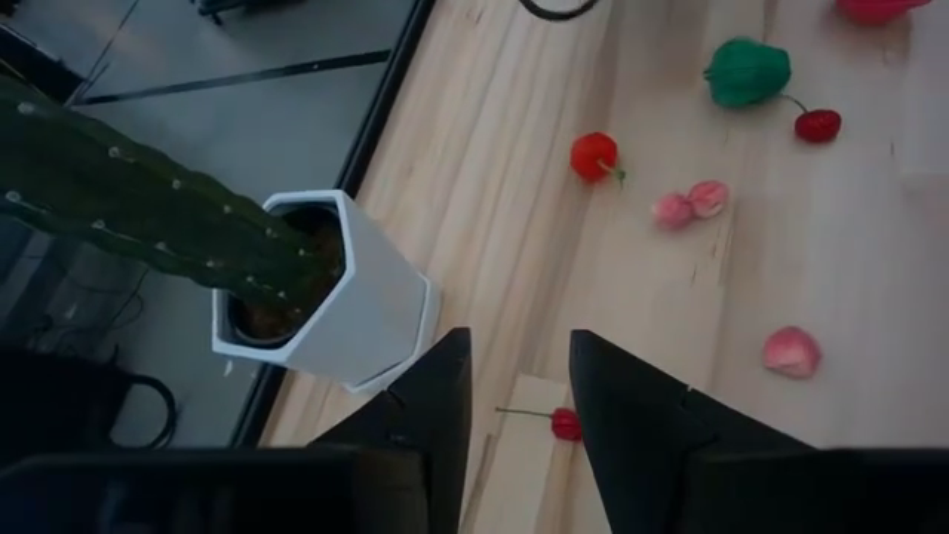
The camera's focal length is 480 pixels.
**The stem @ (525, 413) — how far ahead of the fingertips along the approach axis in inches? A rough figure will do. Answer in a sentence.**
Counting only the direction the gripper points, the stem @ (525, 413) is ahead of the jaw tips by 8 inches.

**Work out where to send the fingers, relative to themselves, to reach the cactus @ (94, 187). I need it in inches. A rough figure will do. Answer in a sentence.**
For the tool tip to get to the cactus, move it 8 inches left, 1 inch up and 5 inches forward.

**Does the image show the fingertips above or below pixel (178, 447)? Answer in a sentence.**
The fingertips appear above pixel (178, 447) in the image.

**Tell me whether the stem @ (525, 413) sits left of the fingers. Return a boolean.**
False

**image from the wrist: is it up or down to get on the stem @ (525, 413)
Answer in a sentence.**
For the fingers to point right at the stem @ (525, 413), the wrist-cam view says move down.

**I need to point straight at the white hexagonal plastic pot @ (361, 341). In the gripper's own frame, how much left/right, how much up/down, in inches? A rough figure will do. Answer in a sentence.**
The alignment correction needed for the white hexagonal plastic pot @ (361, 341) in the gripper's frame is 4 inches left and 4 inches down.

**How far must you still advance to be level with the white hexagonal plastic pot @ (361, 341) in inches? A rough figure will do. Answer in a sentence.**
Moving straight along its axis, the tool tip reaches the level of the white hexagonal plastic pot after 9 inches.

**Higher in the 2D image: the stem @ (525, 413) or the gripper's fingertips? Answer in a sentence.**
In the 2D image, the gripper's fingertips appear higher than the stem @ (525, 413).

